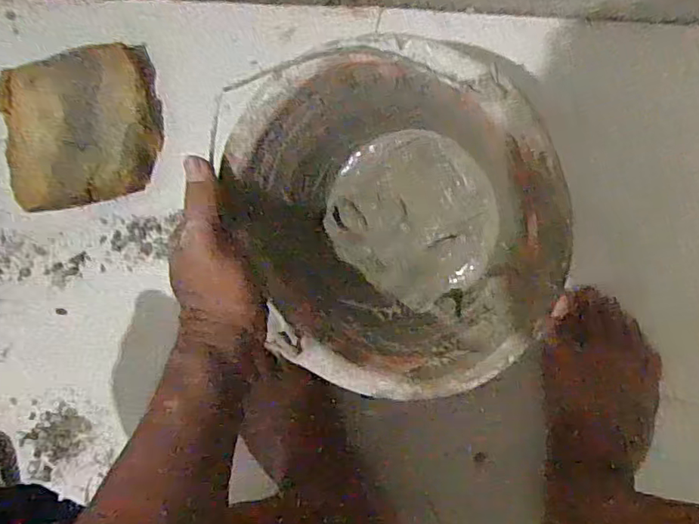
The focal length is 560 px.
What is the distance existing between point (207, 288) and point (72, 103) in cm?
30.2

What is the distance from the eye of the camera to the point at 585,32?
505 millimetres

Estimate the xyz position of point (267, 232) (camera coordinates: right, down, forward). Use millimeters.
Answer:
(-64, -23, 445)

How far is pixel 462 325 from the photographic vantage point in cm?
44.7

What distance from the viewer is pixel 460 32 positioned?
53.2cm

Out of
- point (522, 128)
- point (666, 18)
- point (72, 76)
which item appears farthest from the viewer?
point (72, 76)

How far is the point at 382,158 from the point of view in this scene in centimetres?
52.9

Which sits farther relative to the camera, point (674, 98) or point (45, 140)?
point (45, 140)

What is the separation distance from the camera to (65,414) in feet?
2.10

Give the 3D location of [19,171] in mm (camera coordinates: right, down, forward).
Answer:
(-328, -90, 581)

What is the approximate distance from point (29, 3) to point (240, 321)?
462mm

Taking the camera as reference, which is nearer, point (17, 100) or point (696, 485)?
point (696, 485)

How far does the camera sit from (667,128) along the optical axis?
515 mm

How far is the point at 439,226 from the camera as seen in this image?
51.7 centimetres

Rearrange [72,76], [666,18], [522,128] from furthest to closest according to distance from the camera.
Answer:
[72,76]
[666,18]
[522,128]

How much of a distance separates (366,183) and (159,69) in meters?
0.25

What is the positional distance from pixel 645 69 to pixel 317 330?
0.39 metres

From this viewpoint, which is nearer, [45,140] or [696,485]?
[696,485]

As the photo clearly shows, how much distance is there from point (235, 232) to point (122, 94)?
0.833 ft

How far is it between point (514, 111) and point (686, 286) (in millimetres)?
293

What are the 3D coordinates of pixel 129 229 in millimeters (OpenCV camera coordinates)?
(-237, -36, 623)

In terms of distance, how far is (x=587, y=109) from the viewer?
0.52 metres

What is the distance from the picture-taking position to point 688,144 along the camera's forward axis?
1.676 feet
